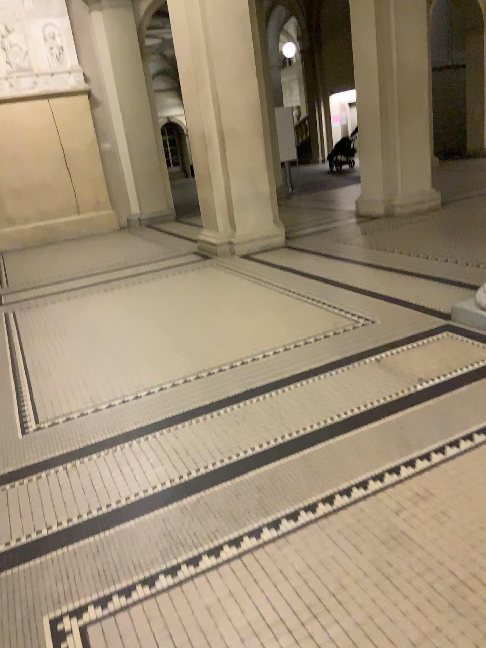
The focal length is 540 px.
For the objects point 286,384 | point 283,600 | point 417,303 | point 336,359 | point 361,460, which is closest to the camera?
point 283,600

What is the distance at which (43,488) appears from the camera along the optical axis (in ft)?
7.97

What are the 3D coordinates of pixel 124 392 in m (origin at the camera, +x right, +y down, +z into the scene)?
(-0.73, 0.46, 3.32)

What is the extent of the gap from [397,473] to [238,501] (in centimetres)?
65

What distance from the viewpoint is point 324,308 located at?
429 centimetres

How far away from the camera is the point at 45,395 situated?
3438 mm

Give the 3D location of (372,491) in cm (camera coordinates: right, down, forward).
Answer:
(51, 68, 209)

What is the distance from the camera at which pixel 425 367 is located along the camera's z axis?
120 inches

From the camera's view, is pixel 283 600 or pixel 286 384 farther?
pixel 286 384

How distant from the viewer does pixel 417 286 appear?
4543 mm

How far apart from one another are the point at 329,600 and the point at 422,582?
0.96 ft

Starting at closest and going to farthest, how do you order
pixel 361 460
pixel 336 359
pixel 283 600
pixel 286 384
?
pixel 283 600 → pixel 361 460 → pixel 286 384 → pixel 336 359

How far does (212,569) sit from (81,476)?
93 cm

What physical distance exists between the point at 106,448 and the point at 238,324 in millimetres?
1764

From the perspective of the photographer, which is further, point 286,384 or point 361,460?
point 286,384

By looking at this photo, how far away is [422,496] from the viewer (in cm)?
203

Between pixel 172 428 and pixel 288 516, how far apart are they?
97 cm

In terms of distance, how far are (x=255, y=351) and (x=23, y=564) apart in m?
2.02

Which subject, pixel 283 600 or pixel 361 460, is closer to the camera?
pixel 283 600

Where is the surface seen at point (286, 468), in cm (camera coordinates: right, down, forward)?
(19, 65, 231)

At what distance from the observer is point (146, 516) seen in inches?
83.9

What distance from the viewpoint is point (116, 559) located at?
192 centimetres

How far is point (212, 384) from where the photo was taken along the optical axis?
10.6ft
